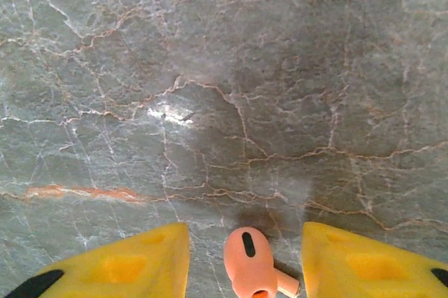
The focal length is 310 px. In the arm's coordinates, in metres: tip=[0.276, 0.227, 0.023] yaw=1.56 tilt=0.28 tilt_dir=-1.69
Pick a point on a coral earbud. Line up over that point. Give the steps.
Coral earbud: at (249, 260)
Where the gripper would land: (246, 233)
Gap right in the picture ≈ 0.002 m
Gap up in the picture ≈ -0.004 m
Picture right, in the arm's axes = (cos(yaw), sin(yaw)) = (cos(1.56), sin(1.56)) = (0.011, 1.000)
Picture up, in the arm's axes = (-sin(yaw), cos(yaw)) = (-1.000, 0.011)
Move = gap right × picture right + gap up × picture up = 0.002 × (0.011, 1.000) + (-0.004) × (-1.000, 0.011) = (0.004, 0.002) m
Target = tip + move = (0.276, 0.227) + (0.004, 0.002) = (0.280, 0.229) m
Distance to move = √(0.004² + 0.002²) = 0.004 m
Lined up before moving (within 0.02 m)? 0.004 < 0.02, so yes
